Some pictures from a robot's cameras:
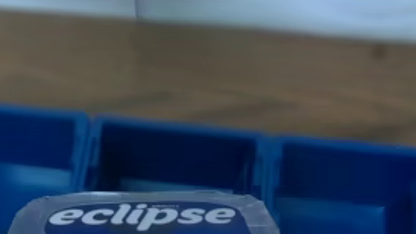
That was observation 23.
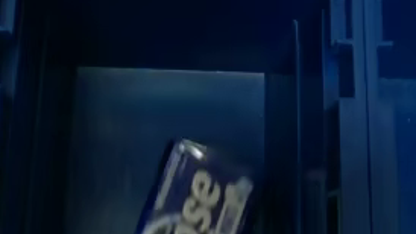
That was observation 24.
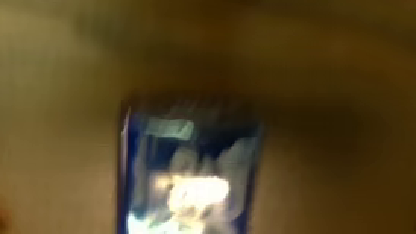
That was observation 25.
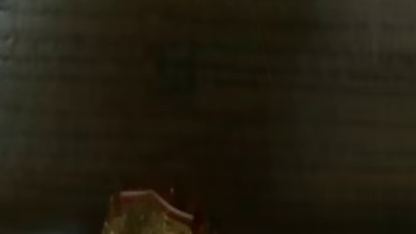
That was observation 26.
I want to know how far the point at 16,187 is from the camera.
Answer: Around 90 millimetres.
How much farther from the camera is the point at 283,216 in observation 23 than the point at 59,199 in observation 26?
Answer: 244 millimetres.
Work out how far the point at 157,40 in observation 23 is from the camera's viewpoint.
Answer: Around 401 millimetres.
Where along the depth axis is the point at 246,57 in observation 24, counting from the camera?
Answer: Around 196 millimetres.
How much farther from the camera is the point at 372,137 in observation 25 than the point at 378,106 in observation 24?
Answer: 32 millimetres.
